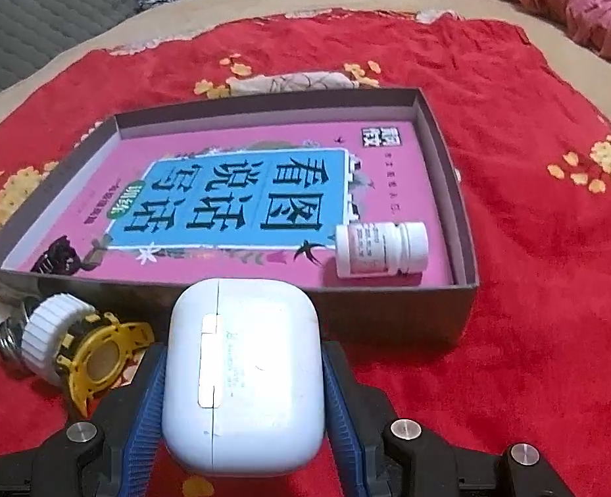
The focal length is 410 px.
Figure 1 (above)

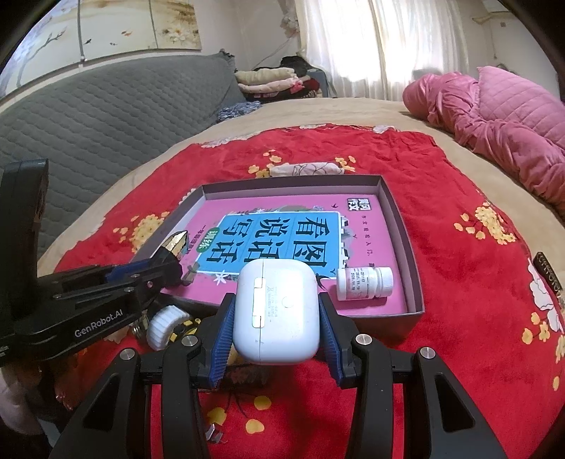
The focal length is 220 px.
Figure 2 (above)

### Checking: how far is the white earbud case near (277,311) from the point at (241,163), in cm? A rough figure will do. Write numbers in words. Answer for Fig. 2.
forty-one centimetres

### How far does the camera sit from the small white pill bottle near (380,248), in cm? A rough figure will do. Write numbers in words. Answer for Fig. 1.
nineteen centimetres

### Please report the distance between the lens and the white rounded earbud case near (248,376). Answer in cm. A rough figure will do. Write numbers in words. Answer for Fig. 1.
ten centimetres

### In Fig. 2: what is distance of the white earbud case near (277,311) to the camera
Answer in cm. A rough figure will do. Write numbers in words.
ten centimetres

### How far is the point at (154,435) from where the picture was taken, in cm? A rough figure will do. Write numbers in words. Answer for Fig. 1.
nine centimetres

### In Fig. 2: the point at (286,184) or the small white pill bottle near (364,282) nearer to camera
the small white pill bottle near (364,282)

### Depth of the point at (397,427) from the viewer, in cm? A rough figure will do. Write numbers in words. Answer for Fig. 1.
eight centimetres

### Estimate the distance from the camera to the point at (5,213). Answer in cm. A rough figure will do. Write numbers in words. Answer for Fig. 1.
thirty-two centimetres

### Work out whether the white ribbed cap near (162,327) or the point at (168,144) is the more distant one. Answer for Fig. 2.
the point at (168,144)

